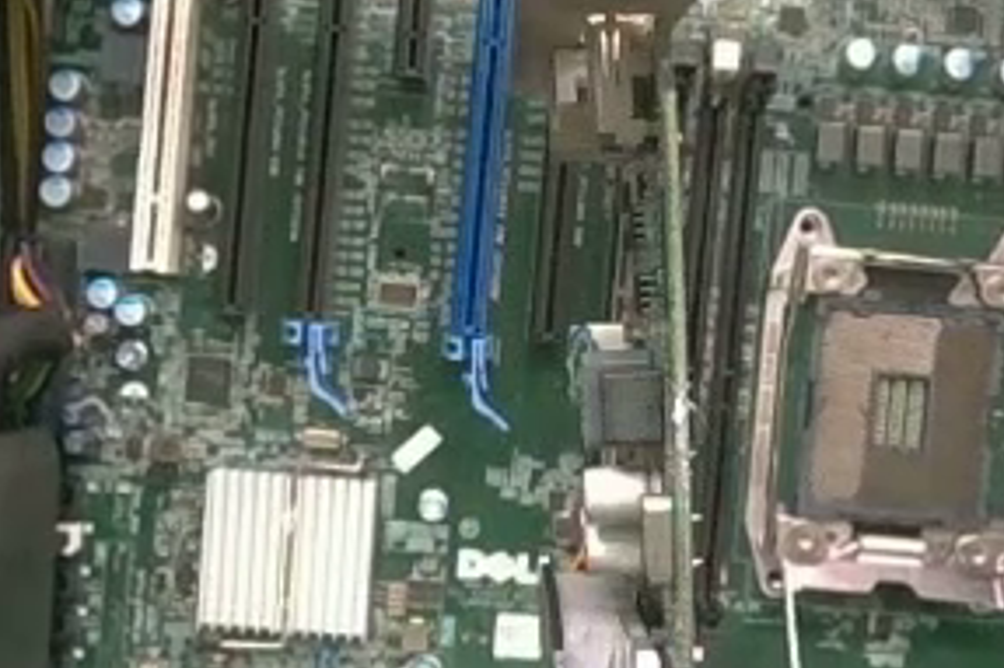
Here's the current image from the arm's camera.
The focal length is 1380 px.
In terms of the image's left and right, which way does the heatsink near (x=288, y=536) go to reach the motherboard near (x=963, y=113)? Format: JSON
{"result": "right"}
Would the heatsink near (x=288, y=536) be narrow enough for fingers opened to 7.7 centimeters? Format: JSON
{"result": true}
Is the heatsink near (x=288, y=536) down or up from the motherboard near (x=963, y=113), going by the image? Format: JSON
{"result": "down"}
